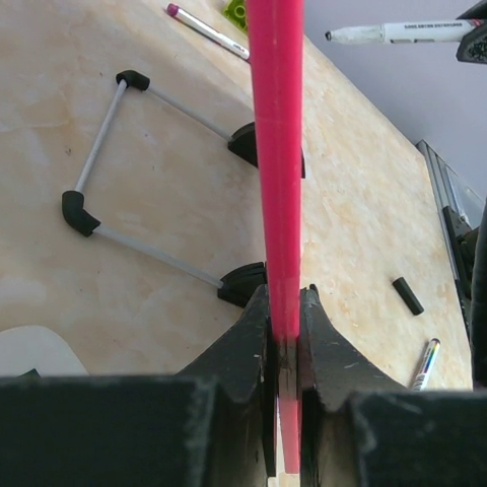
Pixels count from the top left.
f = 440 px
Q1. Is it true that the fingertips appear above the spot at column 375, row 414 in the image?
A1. Yes.

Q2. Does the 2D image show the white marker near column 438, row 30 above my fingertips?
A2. Yes.

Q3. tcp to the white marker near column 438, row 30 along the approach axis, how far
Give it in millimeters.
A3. Something like 157mm.

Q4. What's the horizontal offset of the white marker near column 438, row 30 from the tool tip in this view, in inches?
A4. Something like 3.2in right.

